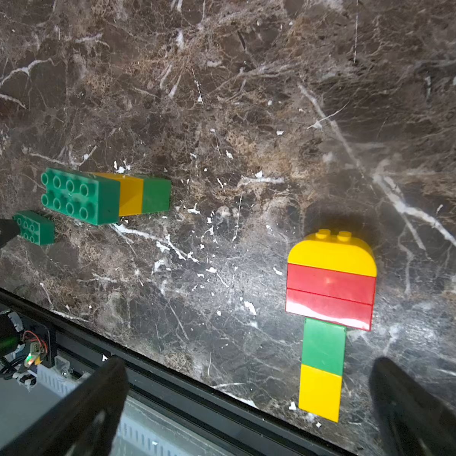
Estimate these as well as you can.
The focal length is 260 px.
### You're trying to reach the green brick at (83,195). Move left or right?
left

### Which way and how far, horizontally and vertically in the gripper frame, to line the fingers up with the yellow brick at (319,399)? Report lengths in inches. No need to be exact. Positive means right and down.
[2, 5]

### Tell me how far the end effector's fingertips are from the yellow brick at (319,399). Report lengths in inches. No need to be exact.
6

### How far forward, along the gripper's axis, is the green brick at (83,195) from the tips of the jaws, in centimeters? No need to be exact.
12

